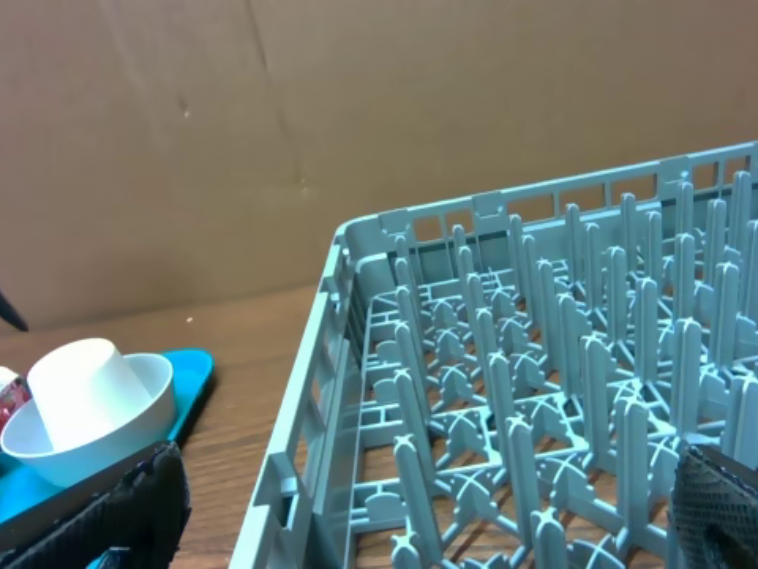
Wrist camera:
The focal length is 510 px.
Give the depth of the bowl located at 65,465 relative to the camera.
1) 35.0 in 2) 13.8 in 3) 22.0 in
2) 13.8 in
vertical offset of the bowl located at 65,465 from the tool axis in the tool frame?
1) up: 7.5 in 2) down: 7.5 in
2) down: 7.5 in
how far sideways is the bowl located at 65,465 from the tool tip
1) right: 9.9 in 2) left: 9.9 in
2) left: 9.9 in
